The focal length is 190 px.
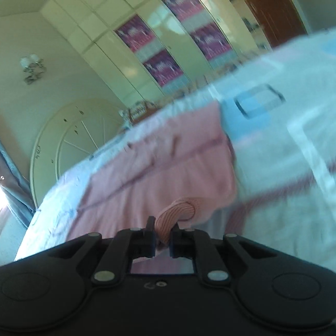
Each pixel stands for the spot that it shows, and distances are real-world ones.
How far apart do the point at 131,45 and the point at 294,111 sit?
2.52 metres

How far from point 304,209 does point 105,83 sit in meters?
2.88

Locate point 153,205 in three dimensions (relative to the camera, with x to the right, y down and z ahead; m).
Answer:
(-0.027, 0.071, 0.370)

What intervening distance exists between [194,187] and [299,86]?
13.21 inches

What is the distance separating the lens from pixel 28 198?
41.37 inches

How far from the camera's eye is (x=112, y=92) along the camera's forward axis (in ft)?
8.54

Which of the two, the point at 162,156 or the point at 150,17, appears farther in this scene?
the point at 150,17

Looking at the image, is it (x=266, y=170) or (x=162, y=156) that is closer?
(x=266, y=170)

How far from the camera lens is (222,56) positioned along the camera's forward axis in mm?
2181

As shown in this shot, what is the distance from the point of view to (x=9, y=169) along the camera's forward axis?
3.319 feet

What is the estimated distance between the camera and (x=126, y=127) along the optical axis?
1863 mm

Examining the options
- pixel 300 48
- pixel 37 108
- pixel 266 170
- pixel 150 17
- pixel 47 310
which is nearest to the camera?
pixel 47 310

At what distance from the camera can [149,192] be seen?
0.41 meters

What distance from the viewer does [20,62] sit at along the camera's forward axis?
1.30 meters

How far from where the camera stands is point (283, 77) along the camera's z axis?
397mm

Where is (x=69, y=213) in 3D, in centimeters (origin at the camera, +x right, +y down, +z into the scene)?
(-36.3, 16.4, 62.9)

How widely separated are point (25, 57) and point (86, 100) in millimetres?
911
